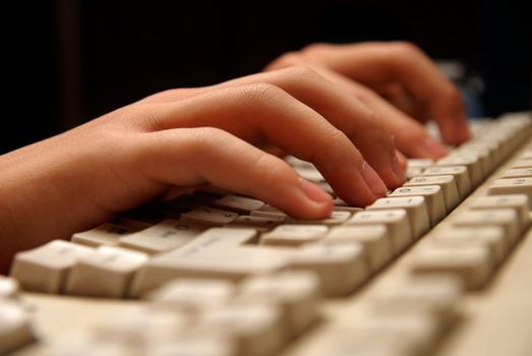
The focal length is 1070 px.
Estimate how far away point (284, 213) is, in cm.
29.0
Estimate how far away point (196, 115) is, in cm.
31.3
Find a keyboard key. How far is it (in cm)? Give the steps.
Position in the image: (210, 260)
Edges: (136, 275), (289, 250)
Apparent size = √((289 − 136)² + (275 − 250)²) = 155 px
Real size ≈ 3.5 cm
Depth = focal length × real size / apparent size = 1070 × 3.5 / 155 = 24.2 cm
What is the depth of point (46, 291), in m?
0.250
